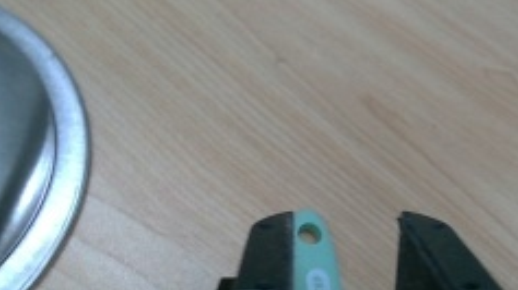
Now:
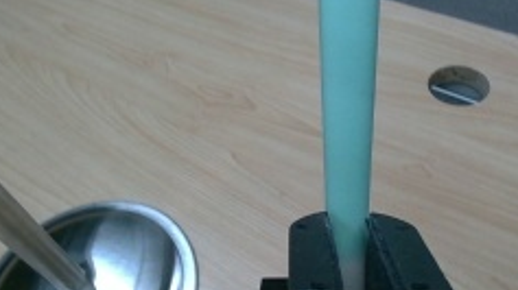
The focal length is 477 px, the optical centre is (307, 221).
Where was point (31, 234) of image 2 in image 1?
out of view
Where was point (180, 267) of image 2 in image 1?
[53, 147]
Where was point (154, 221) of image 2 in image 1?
[12, 41]
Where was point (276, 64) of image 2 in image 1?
out of view
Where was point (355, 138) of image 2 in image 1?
moved
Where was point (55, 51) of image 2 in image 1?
out of view
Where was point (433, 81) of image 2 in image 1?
out of view
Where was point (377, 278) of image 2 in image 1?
on the gripper
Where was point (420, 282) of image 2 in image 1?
on the gripper
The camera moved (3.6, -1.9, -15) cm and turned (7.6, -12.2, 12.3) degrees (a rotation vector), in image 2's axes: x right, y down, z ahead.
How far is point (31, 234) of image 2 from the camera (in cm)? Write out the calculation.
Same point in image 1: out of view, so can't triangulate
Depth ≈ 24.6 cm
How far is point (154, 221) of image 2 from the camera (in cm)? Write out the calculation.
Same point in image 1: (12, 41)
Lens distortion: small
Without the rotation = (12, 41) rotated by (-7.6, 12.2, -12.3) degrees = (123, 172)
Disparity in y = 172 − 221 = -49 px
Pixels from centre = 172 − 221 = -49 px
Depth = (focal length × move down − pixels from centre × move ahead) / disparity = (477 × (-1.9) − (-49) × (-15)) / (-49) = (-906.3 − 735) / (-49) = -1641.3 / (-49) = 33.5 cm
